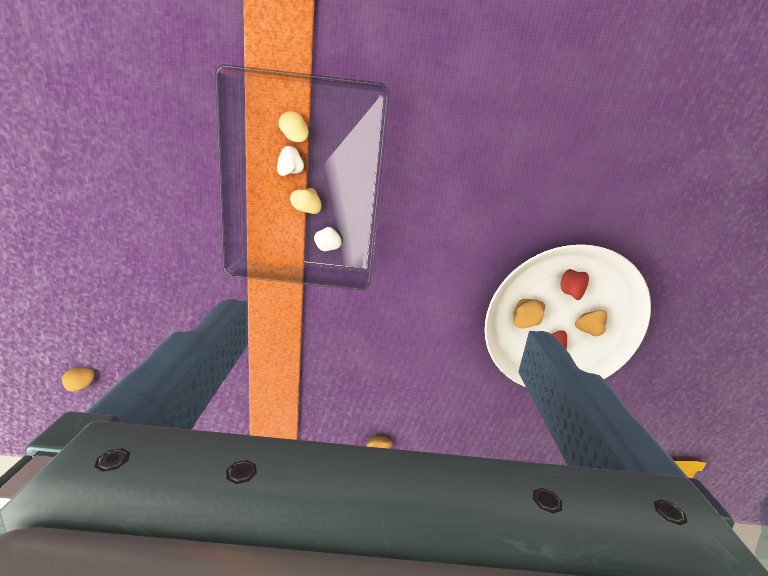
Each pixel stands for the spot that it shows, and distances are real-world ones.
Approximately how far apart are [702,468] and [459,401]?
32.7 cm

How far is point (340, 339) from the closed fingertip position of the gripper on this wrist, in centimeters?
30.7

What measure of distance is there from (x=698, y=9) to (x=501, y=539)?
0.469m

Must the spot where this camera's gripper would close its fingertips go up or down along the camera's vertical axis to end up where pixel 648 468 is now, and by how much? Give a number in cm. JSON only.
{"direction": "down", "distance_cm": 2.2}

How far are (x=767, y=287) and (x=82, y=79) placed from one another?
2.352ft

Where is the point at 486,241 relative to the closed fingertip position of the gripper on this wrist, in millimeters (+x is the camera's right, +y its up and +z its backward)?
(105, 68, -257)

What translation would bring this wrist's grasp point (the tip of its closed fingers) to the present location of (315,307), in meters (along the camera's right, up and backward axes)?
(-0.077, -0.002, -0.287)

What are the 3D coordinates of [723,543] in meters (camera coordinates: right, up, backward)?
(0.053, -0.040, -0.063)

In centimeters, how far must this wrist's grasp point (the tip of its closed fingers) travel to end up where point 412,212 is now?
26.7

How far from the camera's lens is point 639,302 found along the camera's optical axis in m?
0.419

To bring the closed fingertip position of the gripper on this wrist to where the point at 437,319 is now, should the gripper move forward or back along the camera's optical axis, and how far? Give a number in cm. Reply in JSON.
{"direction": "forward", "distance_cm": 29.0}

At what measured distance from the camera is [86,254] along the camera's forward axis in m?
0.430

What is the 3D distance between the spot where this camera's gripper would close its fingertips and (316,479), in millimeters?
98

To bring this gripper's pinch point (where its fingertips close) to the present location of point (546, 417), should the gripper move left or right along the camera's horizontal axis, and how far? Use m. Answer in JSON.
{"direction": "right", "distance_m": 0.054}

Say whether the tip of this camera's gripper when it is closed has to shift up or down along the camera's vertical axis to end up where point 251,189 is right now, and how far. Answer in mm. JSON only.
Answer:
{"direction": "up", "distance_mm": 117}

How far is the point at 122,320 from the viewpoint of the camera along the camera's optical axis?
458mm

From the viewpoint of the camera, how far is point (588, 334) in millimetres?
449

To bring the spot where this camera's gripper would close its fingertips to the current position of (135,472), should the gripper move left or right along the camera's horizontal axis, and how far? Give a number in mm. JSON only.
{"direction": "left", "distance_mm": 40}

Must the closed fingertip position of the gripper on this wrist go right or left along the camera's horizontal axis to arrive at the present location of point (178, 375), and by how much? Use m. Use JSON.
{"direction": "left", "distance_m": 0.056}

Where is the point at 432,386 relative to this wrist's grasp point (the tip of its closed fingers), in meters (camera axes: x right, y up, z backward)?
(0.057, -0.098, -0.322)
